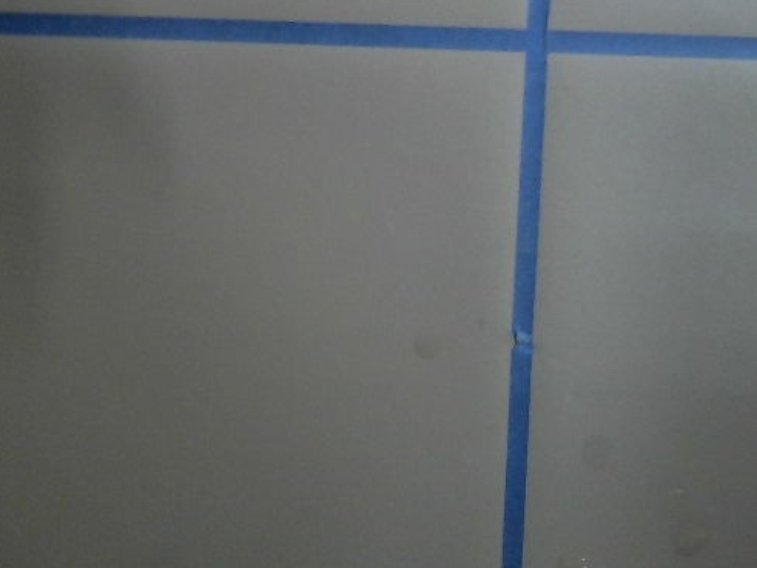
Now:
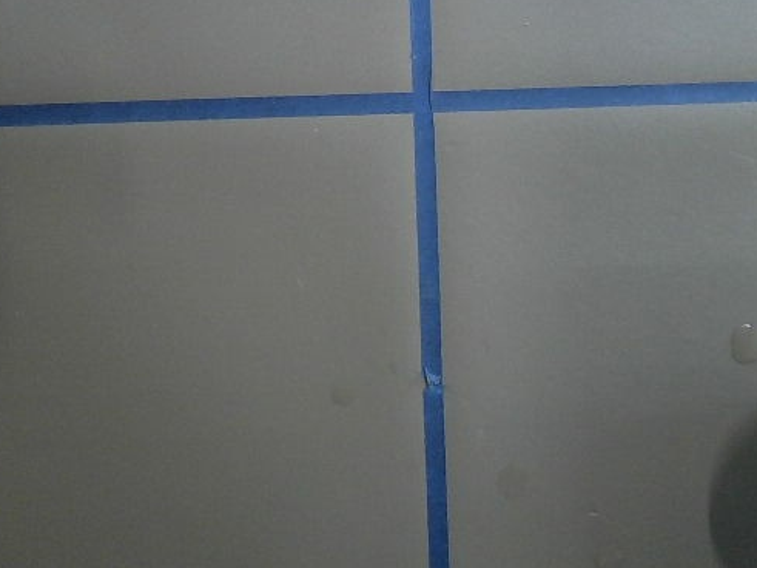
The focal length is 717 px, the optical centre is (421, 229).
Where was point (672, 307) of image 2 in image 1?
out of view
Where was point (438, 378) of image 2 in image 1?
[528, 338]
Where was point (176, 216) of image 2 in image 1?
[266, 146]
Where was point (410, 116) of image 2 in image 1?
[522, 55]
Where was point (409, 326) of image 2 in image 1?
[502, 280]
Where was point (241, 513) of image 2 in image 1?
[313, 461]
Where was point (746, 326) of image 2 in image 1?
out of view
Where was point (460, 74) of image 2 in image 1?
[579, 14]
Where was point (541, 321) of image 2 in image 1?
[643, 286]
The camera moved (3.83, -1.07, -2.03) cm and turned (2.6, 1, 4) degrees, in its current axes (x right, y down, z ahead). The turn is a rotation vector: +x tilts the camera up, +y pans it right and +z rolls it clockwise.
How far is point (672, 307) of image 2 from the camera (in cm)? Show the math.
In image 1: out of view, so can't triangulate
Depth ≈ 34.5 cm
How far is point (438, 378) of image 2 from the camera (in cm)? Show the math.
In image 1: (528, 338)
Lens distortion: small
With the camera's turn undone = (528, 338) rotated by (-2.6, -1, -4) degrees = (525, 364)
Disparity in x = 525 - 438 = 87 px
Pixels from centre = 525 - 421 = 104 px
Depth = (focal length · move right - pixels from centre · move ahead) / disparity = (717 · 3.83 - 104 · (-2.03)) / 87 = (2746.11 - (-211.12)) / 87 = 2957.23 / 87 = 34.0 cm
